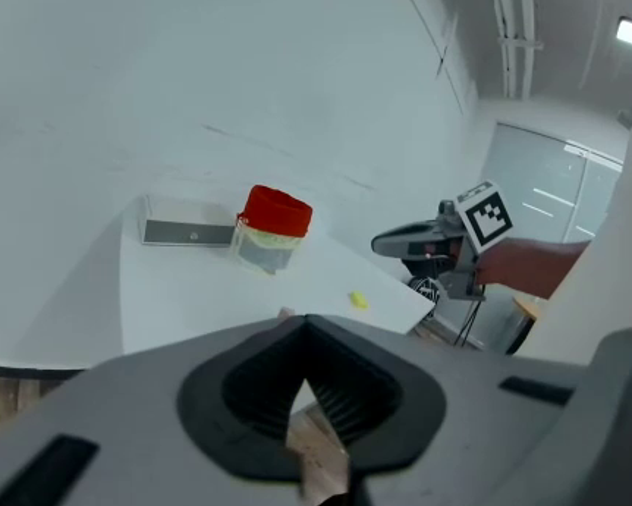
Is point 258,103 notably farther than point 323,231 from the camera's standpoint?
No

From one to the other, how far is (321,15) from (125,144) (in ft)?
2.481

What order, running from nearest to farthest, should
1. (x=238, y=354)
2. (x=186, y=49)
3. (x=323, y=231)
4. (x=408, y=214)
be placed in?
(x=238, y=354) → (x=186, y=49) → (x=323, y=231) → (x=408, y=214)

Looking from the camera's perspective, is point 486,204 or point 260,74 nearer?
point 486,204

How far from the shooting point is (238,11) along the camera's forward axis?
35.4 cm

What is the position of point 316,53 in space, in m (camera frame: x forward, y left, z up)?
(0.567, -0.010, 0.674)

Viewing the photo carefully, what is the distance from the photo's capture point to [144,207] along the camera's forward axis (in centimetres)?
43.7

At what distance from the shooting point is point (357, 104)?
2.624ft

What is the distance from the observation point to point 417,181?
4.970 feet

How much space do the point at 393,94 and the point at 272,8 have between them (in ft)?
2.446

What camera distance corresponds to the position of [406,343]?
0.089 m

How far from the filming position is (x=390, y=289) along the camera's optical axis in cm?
77.5

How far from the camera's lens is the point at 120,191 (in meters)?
0.436

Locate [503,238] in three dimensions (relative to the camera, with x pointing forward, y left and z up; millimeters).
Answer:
(253, -254, 10)

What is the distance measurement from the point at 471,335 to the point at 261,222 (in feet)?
9.491

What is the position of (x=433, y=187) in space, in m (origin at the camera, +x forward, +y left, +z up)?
(1.795, -1.057, 0.557)

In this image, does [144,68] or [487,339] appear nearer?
[144,68]

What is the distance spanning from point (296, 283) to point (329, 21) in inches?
35.30

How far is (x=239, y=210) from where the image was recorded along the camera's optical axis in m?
0.694

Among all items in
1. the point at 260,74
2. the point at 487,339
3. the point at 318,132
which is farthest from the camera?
the point at 487,339

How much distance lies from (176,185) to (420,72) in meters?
1.404

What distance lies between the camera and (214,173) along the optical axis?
0.586 meters

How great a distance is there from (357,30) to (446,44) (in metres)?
1.064
